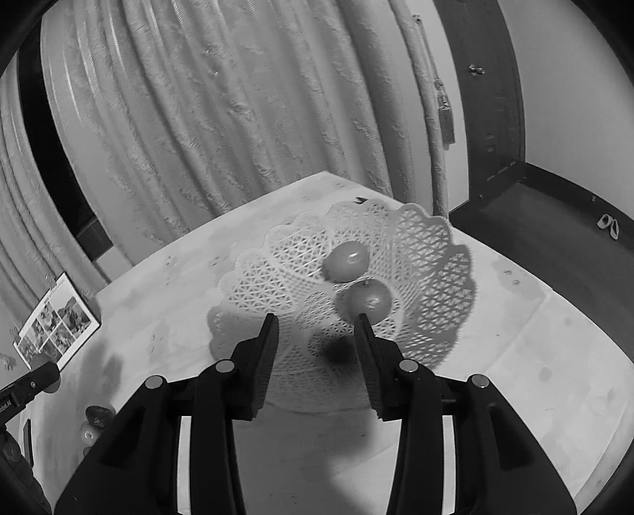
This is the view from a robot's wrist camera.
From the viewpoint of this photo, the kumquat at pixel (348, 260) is 225mm away.
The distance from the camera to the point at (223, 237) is 425mm.
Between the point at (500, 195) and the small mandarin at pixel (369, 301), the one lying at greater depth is the point at (500, 195).
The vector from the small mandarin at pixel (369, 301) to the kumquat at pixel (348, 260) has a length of 58mm.
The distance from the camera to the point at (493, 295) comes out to 172mm.
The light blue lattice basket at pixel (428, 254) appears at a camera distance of 198mm.
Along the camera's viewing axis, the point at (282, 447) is 135mm out.
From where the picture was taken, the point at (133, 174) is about 500mm away.
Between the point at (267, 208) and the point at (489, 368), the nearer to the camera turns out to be the point at (489, 368).
